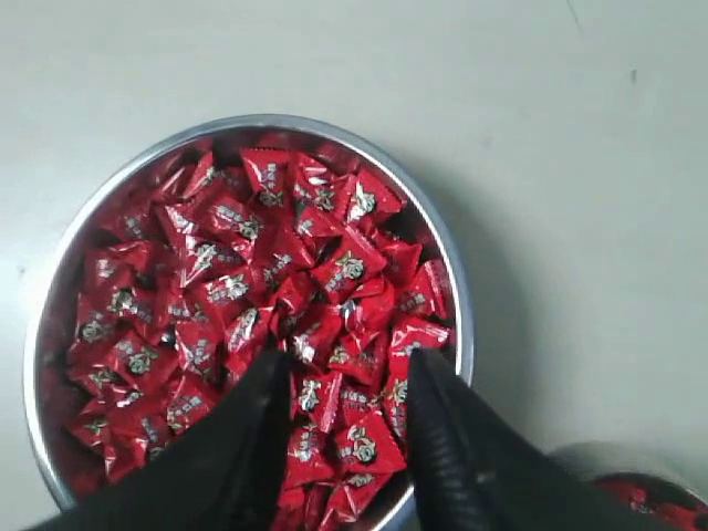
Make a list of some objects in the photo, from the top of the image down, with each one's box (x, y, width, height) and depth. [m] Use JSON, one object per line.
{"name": "round metal bowl", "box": [23, 115, 450, 415], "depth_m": 0.296}
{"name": "red candy packet", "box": [240, 149, 51, 62], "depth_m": 0.304}
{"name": "red candy packet", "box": [344, 168, 61, 55], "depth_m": 0.281}
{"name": "red candy packet", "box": [311, 227, 76, 76], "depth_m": 0.276}
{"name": "red candy packet", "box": [179, 236, 64, 52], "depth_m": 0.295}
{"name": "red candy packet", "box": [396, 259, 54, 60], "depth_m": 0.265}
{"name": "red candy packet", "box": [194, 266, 73, 60], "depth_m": 0.287}
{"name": "red candy packet", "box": [342, 278, 54, 54], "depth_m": 0.270}
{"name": "red candy packet", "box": [291, 303, 51, 66], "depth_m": 0.279}
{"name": "red candy packet", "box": [226, 306, 46, 67], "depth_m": 0.285}
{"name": "red candy packet", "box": [389, 315, 61, 63], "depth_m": 0.264}
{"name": "red candy packet", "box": [175, 321, 46, 62], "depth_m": 0.291}
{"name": "red candy packet", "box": [106, 331, 72, 63], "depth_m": 0.293}
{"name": "red candy packet", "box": [327, 332, 61, 57], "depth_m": 0.266}
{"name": "red candy packet", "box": [296, 372, 46, 62], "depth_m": 0.265}
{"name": "red candy packet", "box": [166, 373, 52, 62], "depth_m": 0.275}
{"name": "red candy packet", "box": [335, 409, 71, 64], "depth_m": 0.251}
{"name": "red candy packet", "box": [283, 423, 52, 66], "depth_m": 0.257}
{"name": "red candy packet", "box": [326, 472, 66, 51], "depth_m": 0.243}

